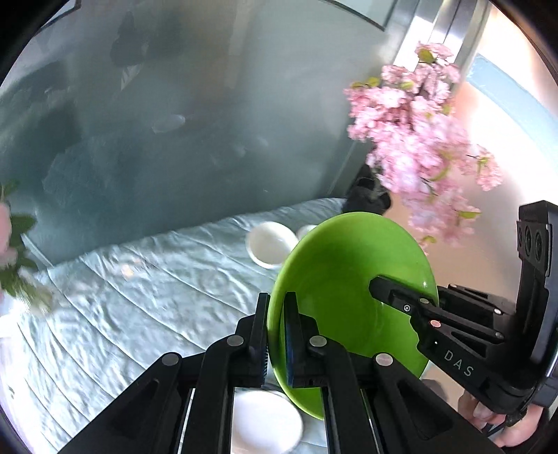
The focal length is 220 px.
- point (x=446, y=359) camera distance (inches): 2.8
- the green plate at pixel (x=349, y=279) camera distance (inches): 5.9
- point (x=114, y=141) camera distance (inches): 11.3
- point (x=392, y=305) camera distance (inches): 5.0
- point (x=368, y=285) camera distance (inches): 5.9
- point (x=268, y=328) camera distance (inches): 3.6
